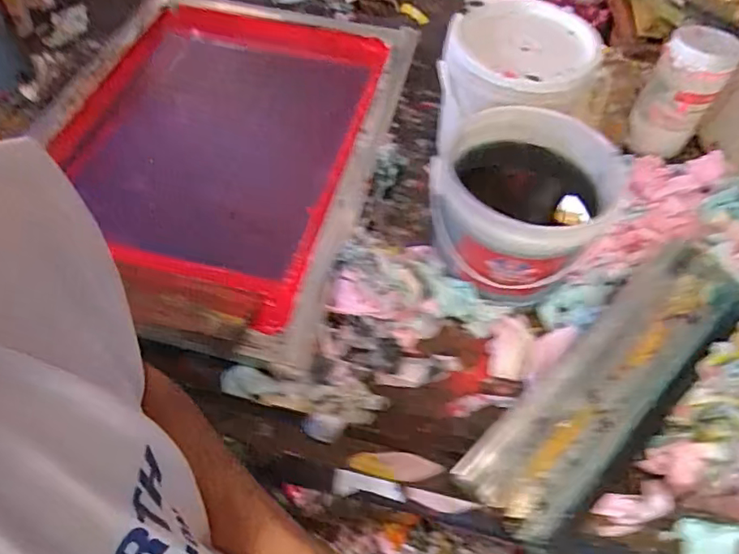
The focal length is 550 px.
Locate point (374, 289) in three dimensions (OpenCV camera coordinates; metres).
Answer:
(0.005, 0.015, 0.651)

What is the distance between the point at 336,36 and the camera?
40.54 inches

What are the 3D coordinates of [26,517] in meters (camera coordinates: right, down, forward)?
(-0.136, 0.095, 0.209)

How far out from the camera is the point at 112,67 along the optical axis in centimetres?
96.2

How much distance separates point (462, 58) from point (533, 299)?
33.1 cm

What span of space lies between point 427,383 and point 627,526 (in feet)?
0.827

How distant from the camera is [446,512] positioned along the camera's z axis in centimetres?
69.3

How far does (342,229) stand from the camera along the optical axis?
761 mm

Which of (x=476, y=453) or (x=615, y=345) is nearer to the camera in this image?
(x=476, y=453)

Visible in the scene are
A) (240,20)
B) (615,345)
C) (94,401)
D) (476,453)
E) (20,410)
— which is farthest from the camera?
(240,20)

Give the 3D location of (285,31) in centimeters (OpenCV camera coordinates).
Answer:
(-15.5, -45.4, 102.7)

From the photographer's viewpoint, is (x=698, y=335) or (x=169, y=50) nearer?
(x=698, y=335)

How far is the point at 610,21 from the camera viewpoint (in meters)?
1.091

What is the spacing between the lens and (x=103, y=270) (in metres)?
0.280

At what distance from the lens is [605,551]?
68.7 centimetres

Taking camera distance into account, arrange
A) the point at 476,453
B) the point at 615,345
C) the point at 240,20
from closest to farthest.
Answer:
the point at 476,453, the point at 615,345, the point at 240,20

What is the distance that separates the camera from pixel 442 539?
4.472 feet

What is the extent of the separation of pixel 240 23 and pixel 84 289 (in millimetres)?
903

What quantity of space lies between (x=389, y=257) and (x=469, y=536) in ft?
3.219

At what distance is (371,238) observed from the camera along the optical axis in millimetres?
747

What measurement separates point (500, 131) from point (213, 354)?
1.471ft

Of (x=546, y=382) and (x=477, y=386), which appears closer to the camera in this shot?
(x=546, y=382)

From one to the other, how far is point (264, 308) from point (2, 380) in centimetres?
46.9
